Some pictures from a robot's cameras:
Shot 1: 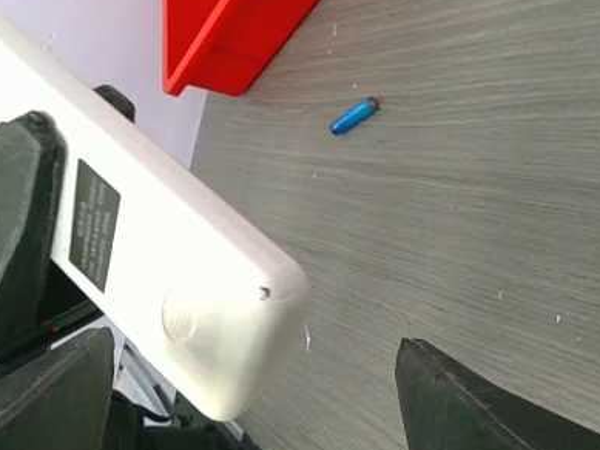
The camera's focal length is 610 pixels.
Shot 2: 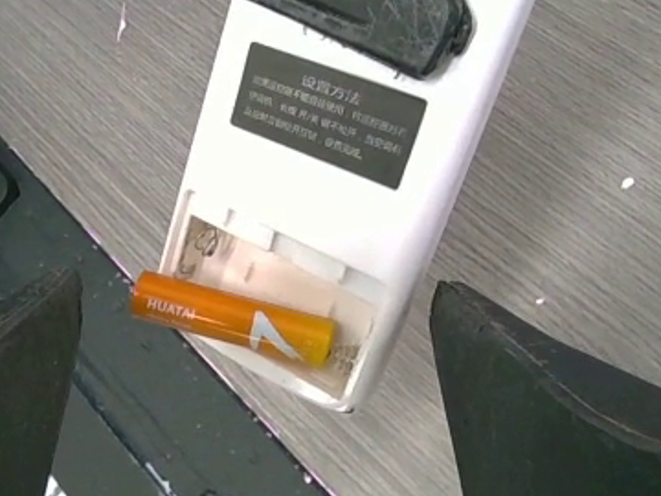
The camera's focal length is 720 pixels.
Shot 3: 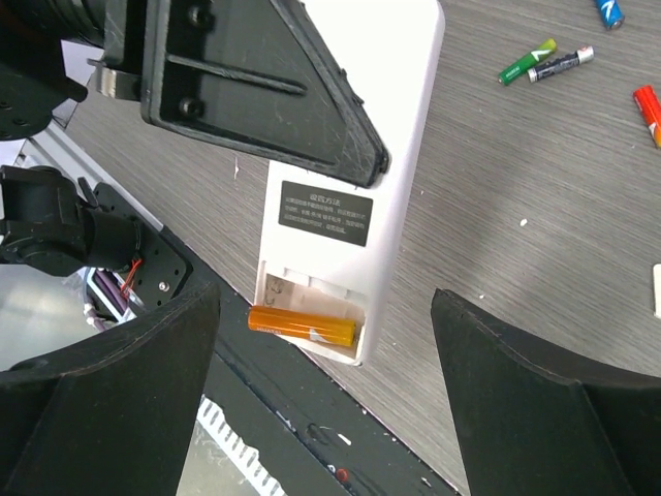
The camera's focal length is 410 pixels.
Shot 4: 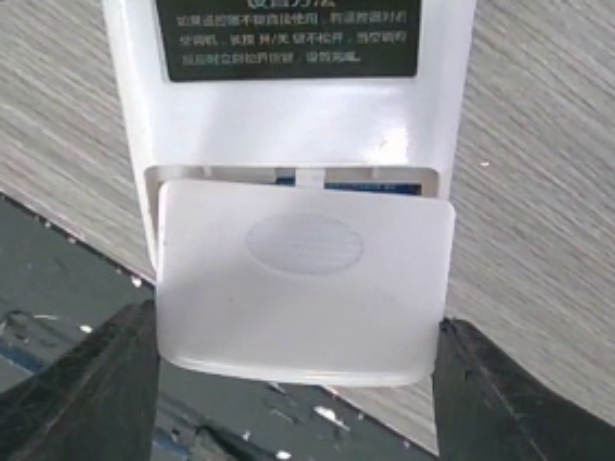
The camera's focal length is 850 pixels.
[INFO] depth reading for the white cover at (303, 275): 14 cm
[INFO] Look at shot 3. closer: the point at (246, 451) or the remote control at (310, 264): The remote control at (310, 264)
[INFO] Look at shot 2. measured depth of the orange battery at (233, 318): 15 cm
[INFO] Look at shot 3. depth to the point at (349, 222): 14 cm
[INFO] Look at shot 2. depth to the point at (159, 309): 15 cm
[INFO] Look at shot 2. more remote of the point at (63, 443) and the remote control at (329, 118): The point at (63, 443)
